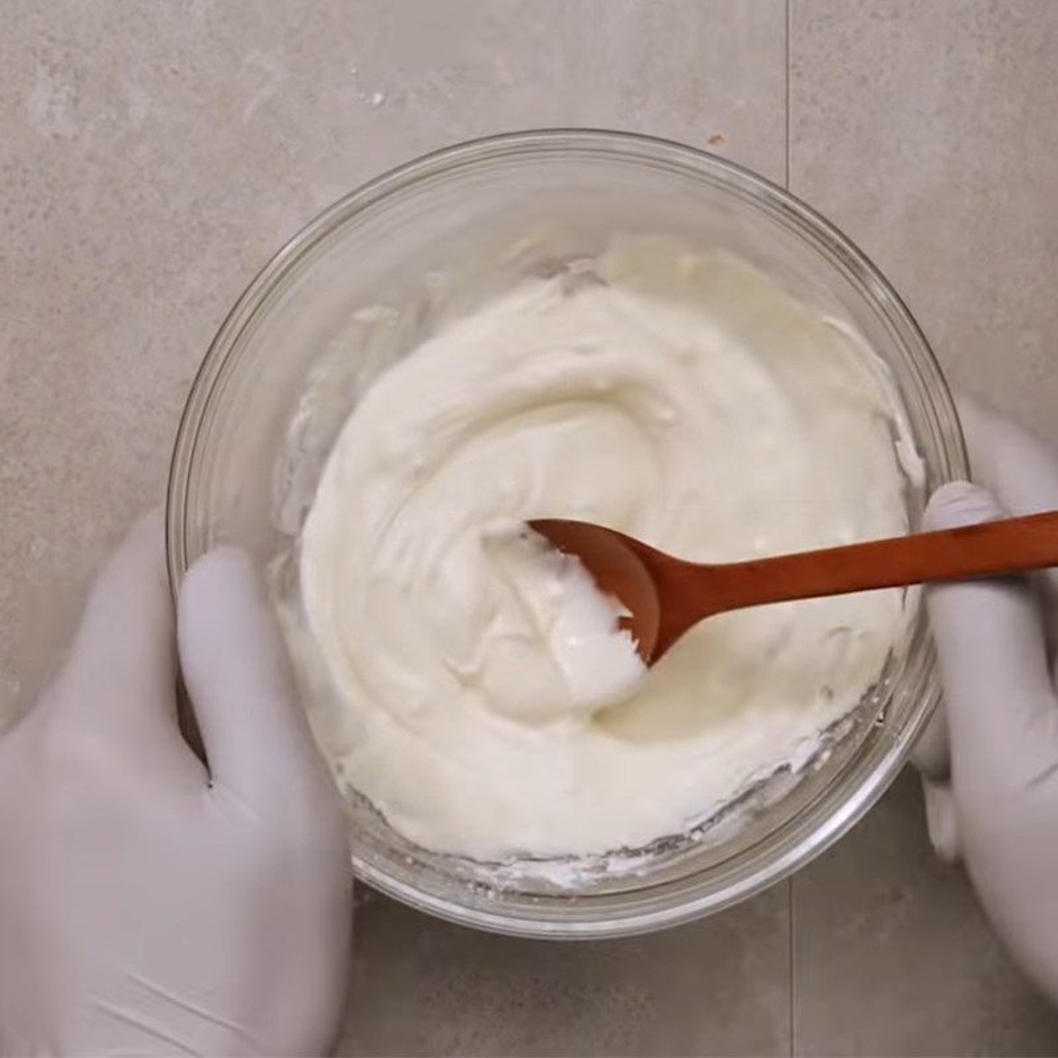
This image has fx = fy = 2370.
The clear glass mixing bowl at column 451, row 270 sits 65 centimeters from the camera.
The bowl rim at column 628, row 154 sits 63 centimeters from the camera.
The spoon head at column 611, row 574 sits 62 centimeters from the camera.
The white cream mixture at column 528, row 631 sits 64 centimeters from the camera.
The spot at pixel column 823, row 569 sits 59 centimeters from the camera.
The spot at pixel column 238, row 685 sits 60 centimeters from the camera.
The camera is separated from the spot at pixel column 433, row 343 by 65 centimeters.
